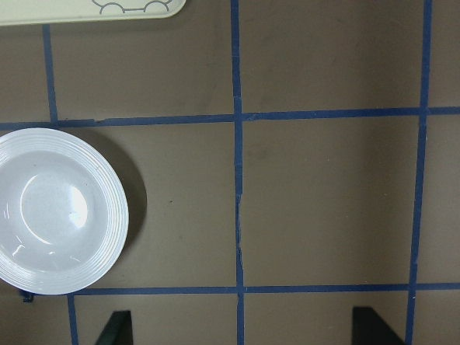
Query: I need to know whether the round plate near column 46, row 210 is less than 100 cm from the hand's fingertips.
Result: yes
